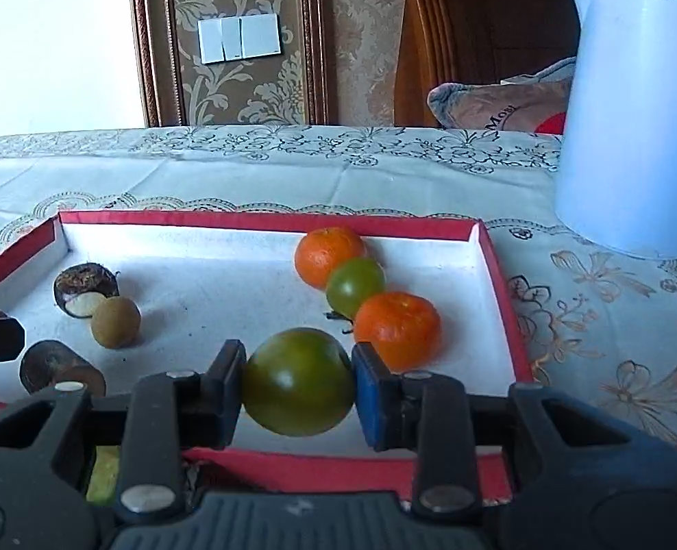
[request] How much distance lies between point [520, 64] and point [593, 81], point to point, in millimeters? Don't use digits.
[reply] One thousand one hundred thirty millimetres.
[request] Give me the range from the camera to point [520, 64]. Use millimeters. Don't use digits.
[reply] One thousand three hundred twenty millimetres.
[request] Would you say point [229, 260] lies more than 600 millimetres from where the camera is?
[reply] Nope.
[request] I need to know: is point [593, 81] nearer the camera than point [637, 352] is?
[reply] Nope.
[request] What's the camera's distance to point [217, 107], in millimeters? Don't use digits.
[reply] Nine hundred ninety-four millimetres.
[request] If you measured from the camera, how much farther would point [324, 307] be than point [392, 434], in millimeters? Don't use digits.
[reply] Two hundred three millimetres.
[request] I want to know how far point [637, 352] is from point [217, 107]. Use millimeters. Don't use digits.
[reply] Nine hundred thirty-six millimetres.
